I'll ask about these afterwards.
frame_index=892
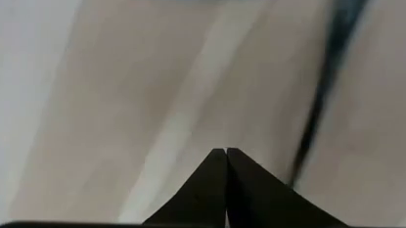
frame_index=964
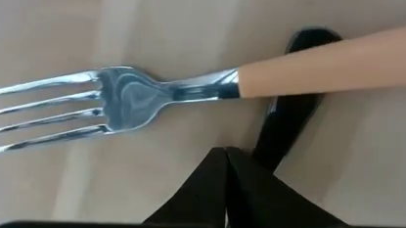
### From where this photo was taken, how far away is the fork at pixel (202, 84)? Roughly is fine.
In camera coordinates, the fork at pixel (202, 84) has a depth of 101 mm.

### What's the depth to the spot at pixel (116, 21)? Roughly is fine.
The distance from the camera to the spot at pixel (116, 21) is 106 mm.

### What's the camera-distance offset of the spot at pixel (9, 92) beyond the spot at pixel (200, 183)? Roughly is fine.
The front-to-back separation from the spot at pixel (200, 183) back to the spot at pixel (9, 92) is 41 mm.

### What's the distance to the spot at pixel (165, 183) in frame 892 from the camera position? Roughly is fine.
The spot at pixel (165, 183) in frame 892 is at a depth of 130 mm.

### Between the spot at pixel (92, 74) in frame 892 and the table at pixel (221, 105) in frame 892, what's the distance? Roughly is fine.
The 3D distance between the spot at pixel (92, 74) in frame 892 and the table at pixel (221, 105) in frame 892 comes to 52 mm.

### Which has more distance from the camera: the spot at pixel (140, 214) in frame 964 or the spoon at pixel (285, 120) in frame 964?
Comparing the spoon at pixel (285, 120) in frame 964 with the spot at pixel (140, 214) in frame 964, the object at greater depth is the spot at pixel (140, 214) in frame 964.

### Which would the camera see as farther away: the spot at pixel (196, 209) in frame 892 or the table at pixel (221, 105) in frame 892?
Seen from the camera, of the spot at pixel (196, 209) in frame 892 and the table at pixel (221, 105) in frame 892 the further one is the table at pixel (221, 105) in frame 892.

